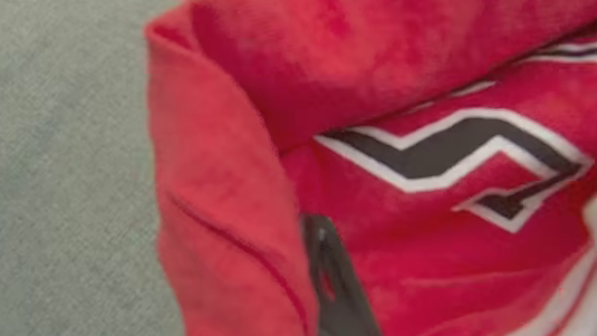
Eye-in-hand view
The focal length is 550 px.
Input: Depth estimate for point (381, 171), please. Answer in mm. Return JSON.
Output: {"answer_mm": 109}
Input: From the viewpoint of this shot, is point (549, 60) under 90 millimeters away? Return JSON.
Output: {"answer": false}
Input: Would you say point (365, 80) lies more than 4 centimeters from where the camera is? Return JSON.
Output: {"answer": true}
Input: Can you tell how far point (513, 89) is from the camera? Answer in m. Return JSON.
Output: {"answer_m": 0.108}
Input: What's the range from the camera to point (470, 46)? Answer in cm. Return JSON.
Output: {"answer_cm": 10.6}
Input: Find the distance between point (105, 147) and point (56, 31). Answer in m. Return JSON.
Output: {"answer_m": 0.100}
